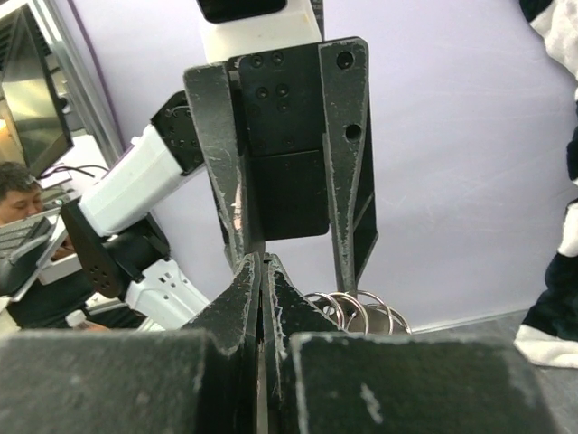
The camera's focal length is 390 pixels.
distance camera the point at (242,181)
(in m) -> 0.175 m.
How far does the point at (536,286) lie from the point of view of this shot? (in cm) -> 68.9 cm.
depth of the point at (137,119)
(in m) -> 0.681 m.
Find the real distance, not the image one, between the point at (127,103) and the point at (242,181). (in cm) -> 59.5 cm.
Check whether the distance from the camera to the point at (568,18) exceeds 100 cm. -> No.
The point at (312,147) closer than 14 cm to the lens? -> No.
